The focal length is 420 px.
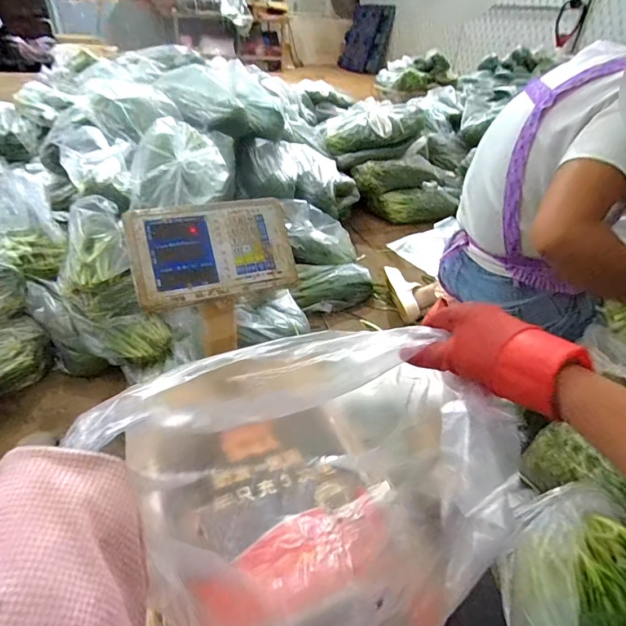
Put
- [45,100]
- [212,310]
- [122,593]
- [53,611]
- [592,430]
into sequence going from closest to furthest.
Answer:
[53,611]
[122,593]
[592,430]
[212,310]
[45,100]

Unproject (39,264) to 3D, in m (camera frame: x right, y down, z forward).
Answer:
(-0.755, -0.133, 1.152)

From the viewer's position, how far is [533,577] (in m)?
0.51

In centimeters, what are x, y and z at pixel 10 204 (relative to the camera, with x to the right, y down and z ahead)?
(-86.3, -31.0, 118.8)

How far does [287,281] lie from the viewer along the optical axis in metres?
0.66

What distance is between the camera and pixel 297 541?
0.50 m

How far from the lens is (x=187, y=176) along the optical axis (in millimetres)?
1194

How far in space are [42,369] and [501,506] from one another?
109.3 cm

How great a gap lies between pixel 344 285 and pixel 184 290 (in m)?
0.84

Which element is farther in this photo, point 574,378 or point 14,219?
point 14,219

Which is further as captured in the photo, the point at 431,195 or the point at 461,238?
the point at 431,195

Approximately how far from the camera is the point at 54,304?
3.502ft

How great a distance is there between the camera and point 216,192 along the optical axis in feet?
4.00

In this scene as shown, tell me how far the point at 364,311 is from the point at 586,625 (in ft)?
3.13

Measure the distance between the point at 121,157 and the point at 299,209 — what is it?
1.827 ft

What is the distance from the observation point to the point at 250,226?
25.49 inches

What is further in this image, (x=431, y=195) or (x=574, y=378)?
(x=431, y=195)

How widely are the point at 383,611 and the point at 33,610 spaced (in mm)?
268

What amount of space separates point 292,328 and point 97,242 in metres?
0.52

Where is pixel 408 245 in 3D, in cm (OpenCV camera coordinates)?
(37.7, -26.6, 164.2)

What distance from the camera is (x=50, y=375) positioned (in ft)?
3.44

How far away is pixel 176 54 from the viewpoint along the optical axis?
1875mm

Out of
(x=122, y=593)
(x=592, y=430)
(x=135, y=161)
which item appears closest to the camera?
(x=122, y=593)
